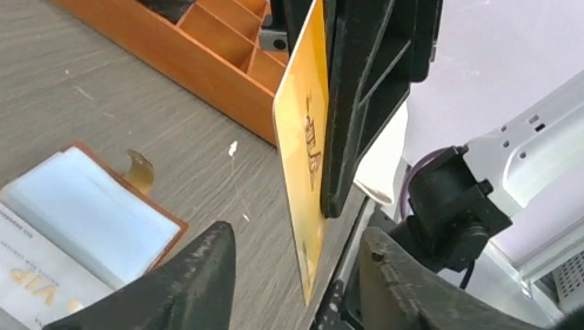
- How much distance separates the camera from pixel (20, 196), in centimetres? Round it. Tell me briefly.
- The z-distance from the camera to pixel (20, 196) is 30 cm.
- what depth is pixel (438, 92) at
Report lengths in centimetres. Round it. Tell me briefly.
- Pixel (438, 92) appears at a camera distance of 75 cm.
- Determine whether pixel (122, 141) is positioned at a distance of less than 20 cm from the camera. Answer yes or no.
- no
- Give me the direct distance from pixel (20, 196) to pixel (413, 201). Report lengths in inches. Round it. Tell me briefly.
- The straight-line distance between pixel (20, 196) and pixel (413, 201) is 13 in.
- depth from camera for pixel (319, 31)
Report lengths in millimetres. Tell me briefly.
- In camera coordinates, pixel (319, 31) has a depth of 146 mm.
